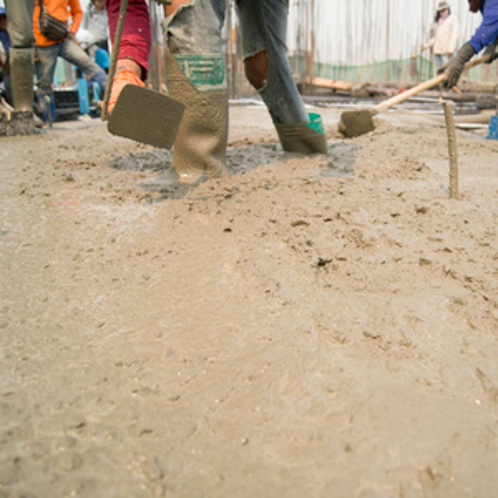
Query: What's the spatial distance between pixel (261, 405) and the shovel @ (367, 115)? Roughly is fine.
Result: ~289 centimetres.
Query: For the work glove @ (458, 63) and pixel (292, 385), which is farther from the camera?
Result: The work glove @ (458, 63).
Query: Okay, pixel (261, 405) versus the shovel handle @ (420, 88): which one's closer to the camera?
Result: Pixel (261, 405).
Query: Camera distance of the shovel @ (367, 115)? Roughly is fine.
Result: ~399 centimetres.
